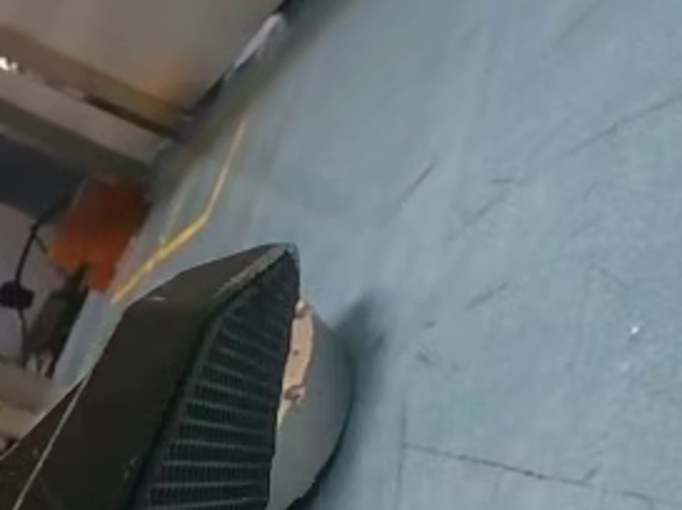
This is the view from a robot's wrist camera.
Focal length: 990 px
| farther object (pixel x=503, y=166 | pixel x=78, y=58) | pixel x=78, y=58 |
| pixel x=435, y=366 depth | 29.4 centimetres |
| camera range to pixel x=593, y=158 | 25.5 centimetres |
| pixel x=221, y=98 z-depth | 96.8 centimetres |
| pixel x=523, y=173 range from camera | 29.1 centimetres |
| camera depth of pixel x=328, y=451 | 32.7 centimetres |
